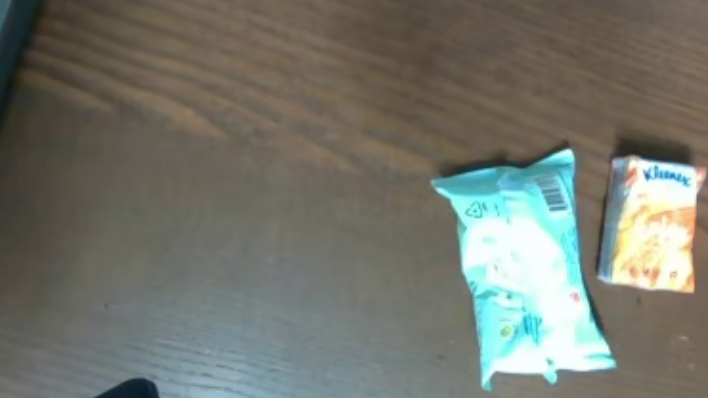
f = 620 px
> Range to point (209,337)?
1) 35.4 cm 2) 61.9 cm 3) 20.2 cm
1
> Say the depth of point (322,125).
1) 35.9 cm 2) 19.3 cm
1
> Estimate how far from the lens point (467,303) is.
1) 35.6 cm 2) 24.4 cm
1
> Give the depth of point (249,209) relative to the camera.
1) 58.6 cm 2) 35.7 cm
2
